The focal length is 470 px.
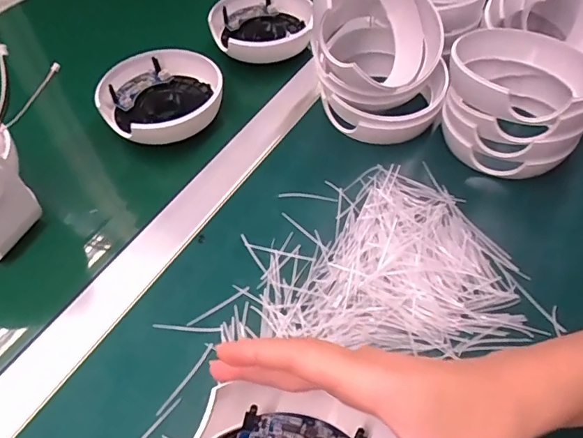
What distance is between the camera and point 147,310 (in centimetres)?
34.3

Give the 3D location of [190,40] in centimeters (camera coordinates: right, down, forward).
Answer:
(-16.4, -29.2, 77.1)

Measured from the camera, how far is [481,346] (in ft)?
1.06

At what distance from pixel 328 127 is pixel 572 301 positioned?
0.26m

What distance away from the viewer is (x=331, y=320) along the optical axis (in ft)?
1.09

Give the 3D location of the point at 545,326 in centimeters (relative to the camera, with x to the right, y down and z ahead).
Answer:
(17.9, 7.5, 33.2)

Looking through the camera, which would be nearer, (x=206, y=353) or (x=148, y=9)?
(x=206, y=353)

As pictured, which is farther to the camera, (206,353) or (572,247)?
(572,247)

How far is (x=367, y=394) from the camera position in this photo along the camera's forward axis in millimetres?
194

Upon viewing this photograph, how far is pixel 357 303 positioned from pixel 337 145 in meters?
0.17

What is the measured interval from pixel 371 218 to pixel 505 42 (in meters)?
0.21

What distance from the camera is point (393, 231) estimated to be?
14.78 inches

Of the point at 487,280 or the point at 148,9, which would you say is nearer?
the point at 487,280

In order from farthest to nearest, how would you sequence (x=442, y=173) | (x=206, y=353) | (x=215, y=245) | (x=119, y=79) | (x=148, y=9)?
(x=148, y=9) → (x=119, y=79) → (x=442, y=173) → (x=215, y=245) → (x=206, y=353)

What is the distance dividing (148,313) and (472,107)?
11.82 inches

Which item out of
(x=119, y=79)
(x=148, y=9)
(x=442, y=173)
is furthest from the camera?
(x=148, y=9)

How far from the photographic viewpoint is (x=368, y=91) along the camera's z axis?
0.40 meters

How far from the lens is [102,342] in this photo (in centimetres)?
32.9

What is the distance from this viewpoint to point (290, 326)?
331 millimetres

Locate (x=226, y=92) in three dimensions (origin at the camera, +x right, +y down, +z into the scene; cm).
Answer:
(-7.2, -14.1, 52.7)

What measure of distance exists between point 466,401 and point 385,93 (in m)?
0.28

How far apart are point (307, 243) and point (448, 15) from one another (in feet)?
0.90

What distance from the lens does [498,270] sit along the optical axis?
35.8 cm
